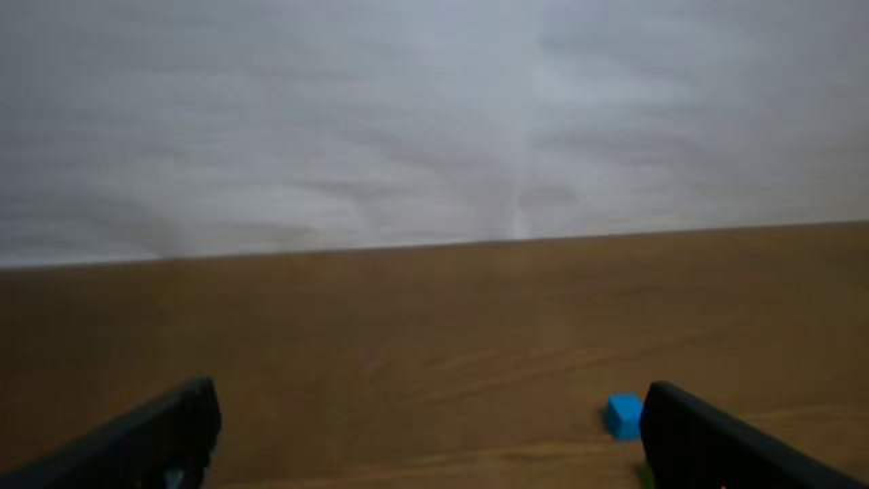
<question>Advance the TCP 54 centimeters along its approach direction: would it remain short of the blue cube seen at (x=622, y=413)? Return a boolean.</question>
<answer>false</answer>
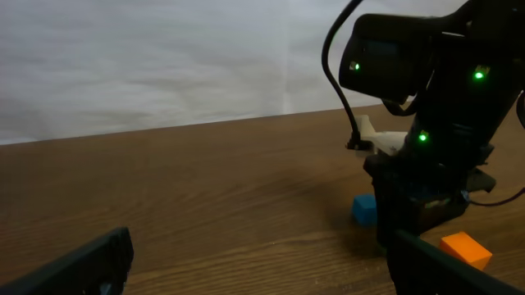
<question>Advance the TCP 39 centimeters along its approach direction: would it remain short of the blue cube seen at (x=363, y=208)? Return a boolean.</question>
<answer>false</answer>
